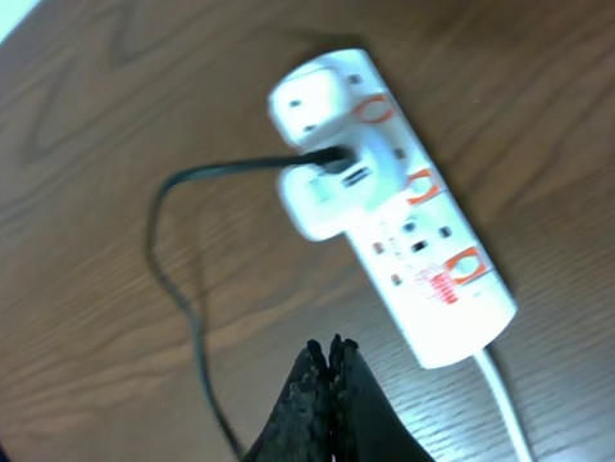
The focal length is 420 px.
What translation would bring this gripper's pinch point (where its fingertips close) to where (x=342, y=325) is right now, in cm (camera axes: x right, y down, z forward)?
(2.4, 3.3, 20.1)

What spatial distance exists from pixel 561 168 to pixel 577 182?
1.2 centimetres

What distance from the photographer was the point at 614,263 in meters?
0.23

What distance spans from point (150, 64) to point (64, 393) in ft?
1.04

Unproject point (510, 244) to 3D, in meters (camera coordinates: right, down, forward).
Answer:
(0.125, 0.008, 0.253)

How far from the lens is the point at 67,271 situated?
15.25 inches

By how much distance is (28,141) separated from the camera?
0.39 m

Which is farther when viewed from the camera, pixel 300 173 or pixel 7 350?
pixel 7 350

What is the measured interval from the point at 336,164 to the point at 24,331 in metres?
0.38

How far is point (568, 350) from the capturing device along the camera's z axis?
246 mm

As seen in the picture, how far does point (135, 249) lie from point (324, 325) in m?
0.18

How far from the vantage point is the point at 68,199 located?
1.245 ft

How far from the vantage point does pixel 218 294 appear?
331 mm

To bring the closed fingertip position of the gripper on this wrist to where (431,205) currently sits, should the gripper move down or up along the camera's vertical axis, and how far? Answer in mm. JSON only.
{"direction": "up", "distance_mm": 49}

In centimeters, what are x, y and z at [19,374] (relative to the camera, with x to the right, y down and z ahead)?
(-29.1, 14.4, 42.3)

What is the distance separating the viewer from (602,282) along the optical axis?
0.778ft

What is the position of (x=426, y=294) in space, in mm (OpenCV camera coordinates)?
(71, 38, 248)

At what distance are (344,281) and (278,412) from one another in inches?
8.92

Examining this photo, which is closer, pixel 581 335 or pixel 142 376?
pixel 581 335

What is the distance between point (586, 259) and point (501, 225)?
50mm

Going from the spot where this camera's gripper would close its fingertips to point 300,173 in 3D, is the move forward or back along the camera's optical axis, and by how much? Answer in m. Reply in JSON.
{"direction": "forward", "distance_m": 0.138}

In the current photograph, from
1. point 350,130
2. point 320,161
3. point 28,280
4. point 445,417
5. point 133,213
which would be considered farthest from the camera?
point 28,280

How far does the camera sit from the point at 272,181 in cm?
30.6

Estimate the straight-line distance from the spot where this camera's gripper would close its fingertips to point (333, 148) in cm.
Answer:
14.4

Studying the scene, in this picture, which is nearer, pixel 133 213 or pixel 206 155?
pixel 206 155

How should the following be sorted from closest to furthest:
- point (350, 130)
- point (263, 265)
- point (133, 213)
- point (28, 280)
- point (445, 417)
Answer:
point (350, 130) < point (445, 417) < point (263, 265) < point (133, 213) < point (28, 280)

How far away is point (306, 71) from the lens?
0.26 m
